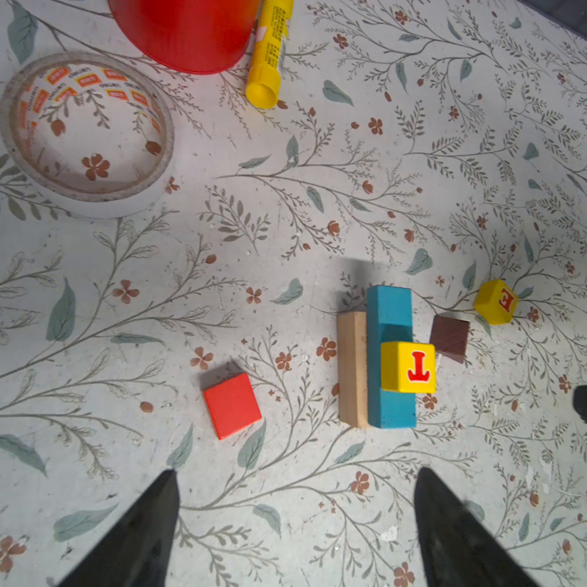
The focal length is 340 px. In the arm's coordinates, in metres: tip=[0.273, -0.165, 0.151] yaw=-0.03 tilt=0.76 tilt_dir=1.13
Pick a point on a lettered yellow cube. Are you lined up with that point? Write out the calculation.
Lettered yellow cube: at (409, 366)
Spot straight below the gripper: (220, 429)
Gap right in the picture: about 0.107 m
Gap up in the picture: about 0.035 m
Picture right, in the arm's axes = (cos(yaw), sin(yaw)) = (cos(-0.03), sin(-0.03)) = (1.000, -0.030)
Picture up, in the arm's axes = (-sin(yaw), cos(yaw)) = (0.030, 1.000)
Move = gap right * picture right + gap up * picture up = 0.107 * (1.000, -0.030) + 0.035 * (0.030, 1.000) = (0.108, 0.032) m
New position = tip + move = (0.273, -0.165) + (0.108, 0.032) = (0.381, -0.133) m
Length of the move = sqrt(0.108^2 + 0.032^2) = 0.113 m
Lined up (within 0.02 m)? 0.113 >= 0.02, so no
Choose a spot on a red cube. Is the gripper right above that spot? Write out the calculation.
Red cube: at (231, 397)
Spot straight below the gripper: (220, 429)
Gap right in the picture: about 0.005 m
Gap up in the picture: about 0.017 m
Picture right, in the arm's axes = (cos(yaw), sin(yaw)) = (cos(-0.03), sin(-0.03)) = (1.000, -0.030)
Picture up, in the arm's axes = (-sin(yaw), cos(yaw)) = (0.030, 1.000)
Move = gap right * picture right + gap up * picture up = 0.005 * (1.000, -0.030) + 0.017 * (0.030, 1.000) = (0.006, 0.017) m
New position = tip + move = (0.273, -0.165) + (0.006, 0.017) = (0.279, -0.148) m
Length of the move = sqrt(0.006^2 + 0.017^2) = 0.018 m
Lined up (within 0.02 m)? 0.018 < 0.02, so yes
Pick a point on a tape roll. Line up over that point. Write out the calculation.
Tape roll: at (85, 122)
Spot straight below the gripper: (220, 429)
Gap right in the picture: about -0.096 m
Gap up in the picture: about 0.183 m
Picture right, in the arm's axes = (cos(yaw), sin(yaw)) = (cos(-0.03), sin(-0.03)) = (1.000, -0.030)
Picture up, in the arm's axes = (-sin(yaw), cos(yaw)) = (0.030, 1.000)
Move = gap right * picture right + gap up * picture up = -0.096 * (1.000, -0.030) + 0.183 * (0.030, 1.000) = (-0.091, 0.186) m
New position = tip + move = (0.273, -0.165) + (-0.091, 0.186) = (0.182, 0.021) m
Length of the move = sqrt((-0.091)^2 + 0.186^2) = 0.207 m
Already lined up (within 0.02 m)? 0.207 >= 0.02, so no
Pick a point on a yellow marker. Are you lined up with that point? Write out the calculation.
Yellow marker: at (264, 83)
Spot straight below the gripper: (220, 429)
Gap right in the picture: about 0.019 m
Gap up in the picture: about 0.229 m
Picture right, in the arm's axes = (cos(yaw), sin(yaw)) = (cos(-0.03), sin(-0.03)) = (1.000, -0.030)
Picture up, in the arm's axes = (-sin(yaw), cos(yaw)) = (0.030, 1.000)
Move = gap right * picture right + gap up * picture up = 0.019 * (1.000, -0.030) + 0.229 * (0.030, 1.000) = (0.026, 0.228) m
New position = tip + move = (0.273, -0.165) + (0.026, 0.228) = (0.299, 0.063) m
Length of the move = sqrt(0.026^2 + 0.228^2) = 0.229 m
Lined up (within 0.02 m)? 0.229 >= 0.02, so no
